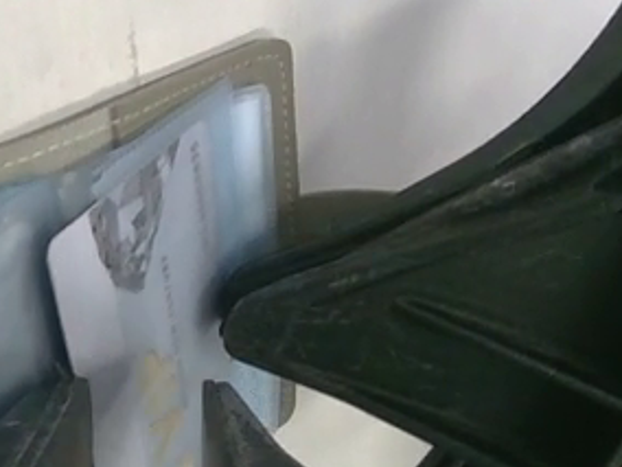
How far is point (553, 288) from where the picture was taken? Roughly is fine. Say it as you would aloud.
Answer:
Seventeen centimetres
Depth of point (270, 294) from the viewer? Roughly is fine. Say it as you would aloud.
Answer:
Eighteen centimetres
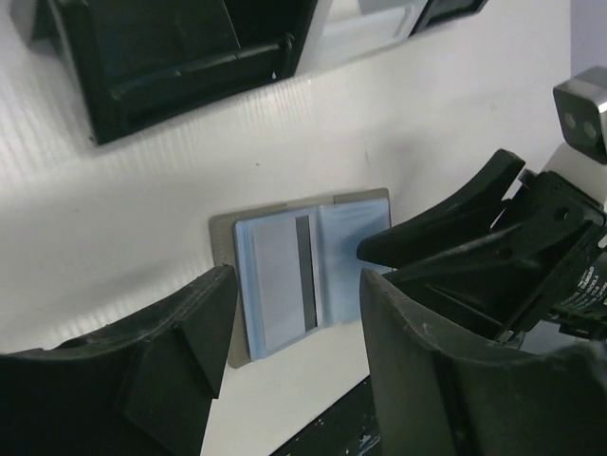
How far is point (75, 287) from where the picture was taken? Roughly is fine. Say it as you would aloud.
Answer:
Nineteen centimetres
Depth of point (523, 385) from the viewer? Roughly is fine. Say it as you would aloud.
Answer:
Four centimetres
